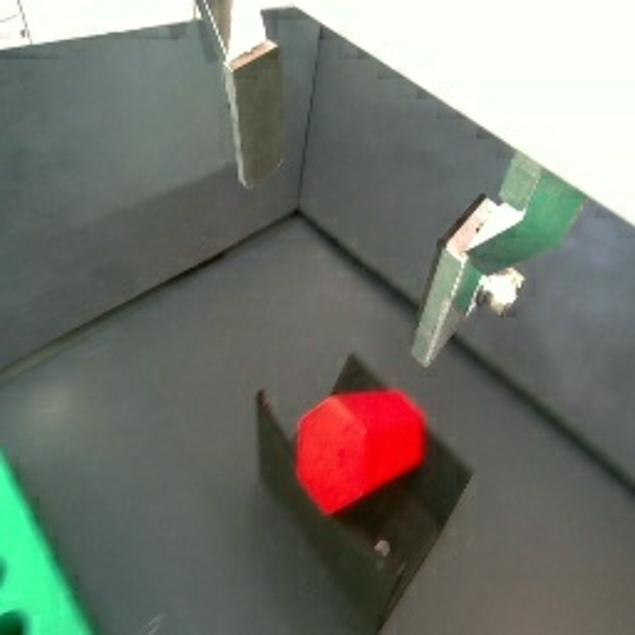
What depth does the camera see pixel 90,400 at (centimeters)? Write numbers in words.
Thirty-four centimetres
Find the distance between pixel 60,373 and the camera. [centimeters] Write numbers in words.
Thirty-five centimetres
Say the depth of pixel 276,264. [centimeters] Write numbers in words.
Forty-seven centimetres
